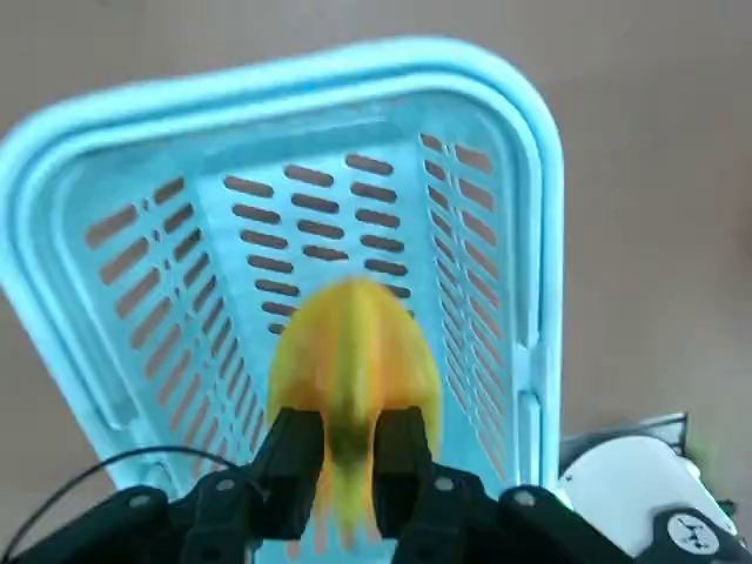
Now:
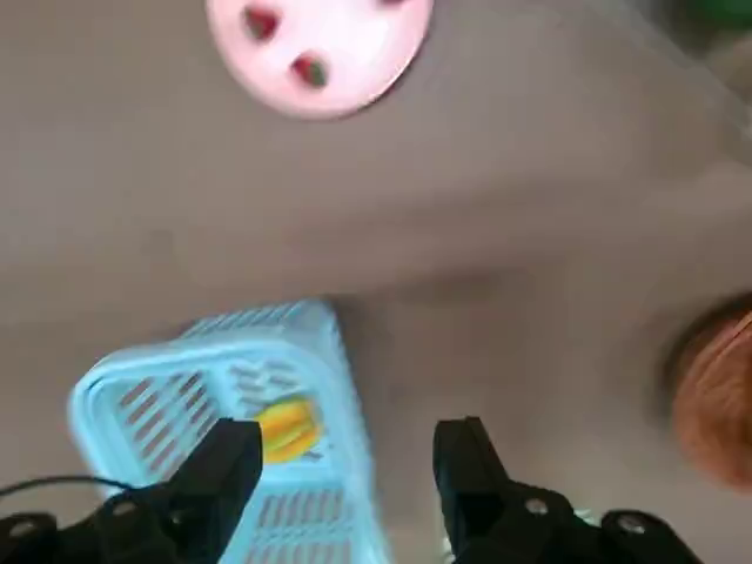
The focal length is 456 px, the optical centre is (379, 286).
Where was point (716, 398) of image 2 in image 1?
out of view
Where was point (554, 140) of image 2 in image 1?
out of view
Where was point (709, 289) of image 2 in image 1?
out of view
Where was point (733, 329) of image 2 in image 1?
out of view
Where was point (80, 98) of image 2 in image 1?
out of view
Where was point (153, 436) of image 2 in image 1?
[150, 313]
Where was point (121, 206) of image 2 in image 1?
out of view
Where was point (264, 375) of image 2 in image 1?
[302, 239]
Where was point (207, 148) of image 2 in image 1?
out of view
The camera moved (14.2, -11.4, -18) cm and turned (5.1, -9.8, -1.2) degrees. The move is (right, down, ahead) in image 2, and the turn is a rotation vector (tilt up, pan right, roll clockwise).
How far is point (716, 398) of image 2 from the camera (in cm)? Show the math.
In image 1: out of view, so can't triangulate
Estimated depth: about 51.8 cm
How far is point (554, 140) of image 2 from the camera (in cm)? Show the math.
In image 1: out of view, so can't triangulate
Estimated depth: about 45.1 cm
